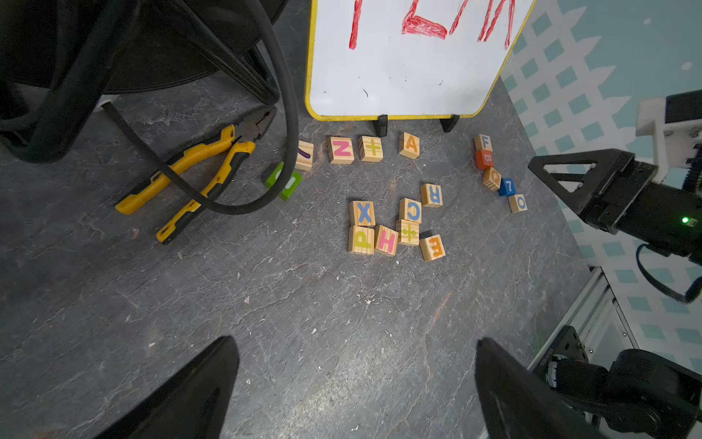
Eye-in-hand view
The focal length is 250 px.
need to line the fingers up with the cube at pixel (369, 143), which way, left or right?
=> Confirmed: right.
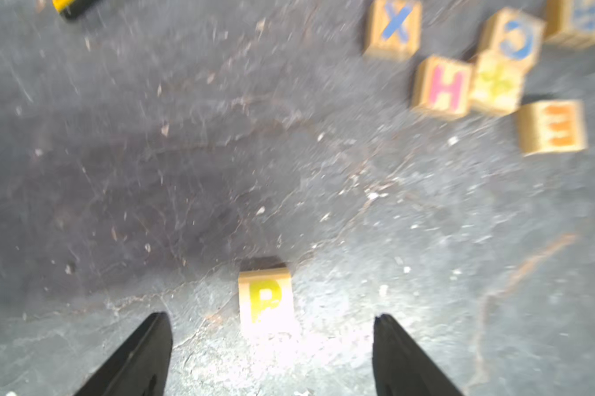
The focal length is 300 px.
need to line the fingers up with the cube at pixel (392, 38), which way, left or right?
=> Confirmed: right.
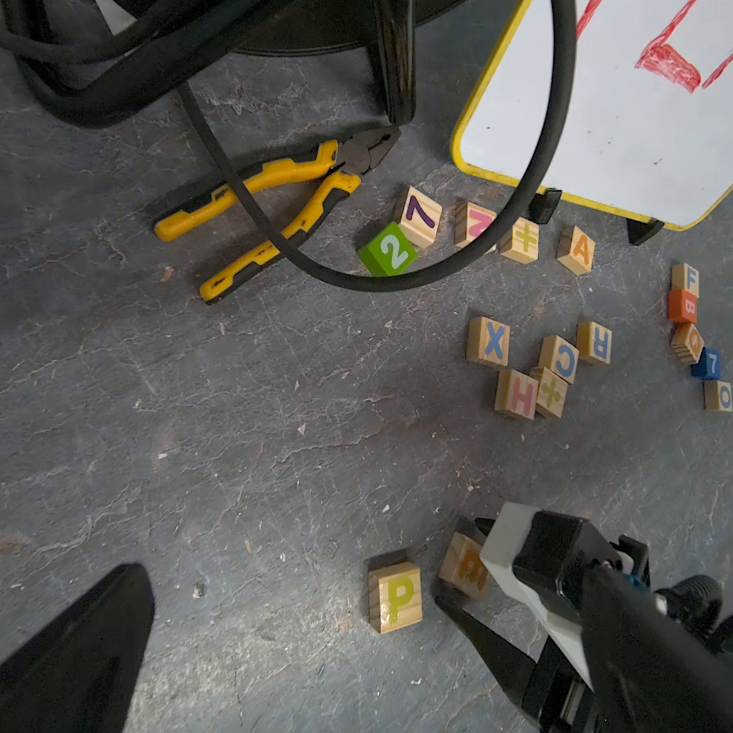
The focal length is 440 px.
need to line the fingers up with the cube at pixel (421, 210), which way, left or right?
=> Confirmed: right.
